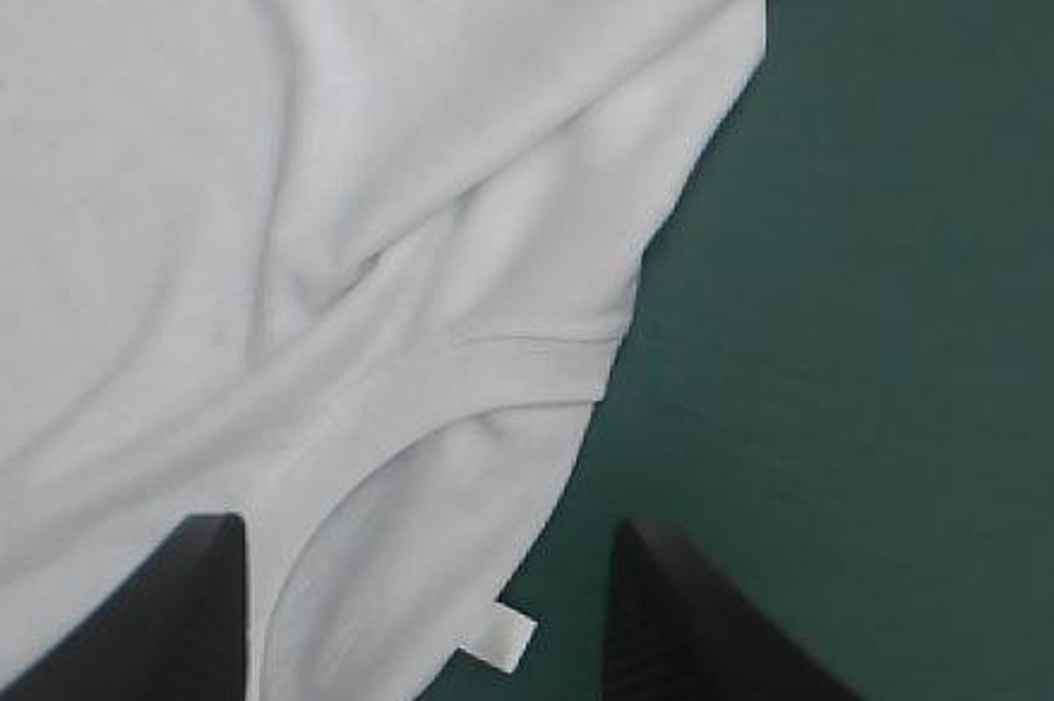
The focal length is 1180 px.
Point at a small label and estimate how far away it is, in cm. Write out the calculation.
Location: (507, 634)
Edges: (485, 662), (512, 608)
Size in the image = √((512 − 485)² + (662 − 608)²) = 60 px
Actual size ≈ 1.6 cm
Depth = focal length × actual size ÷ size in the image = 1180 × 1.6 ÷ 60 = 31.5 cm
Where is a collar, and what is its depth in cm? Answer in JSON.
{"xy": [440, 358], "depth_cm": 32.9}
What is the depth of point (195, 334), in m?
0.344
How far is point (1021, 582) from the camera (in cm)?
30.4
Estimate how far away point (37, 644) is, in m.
0.334
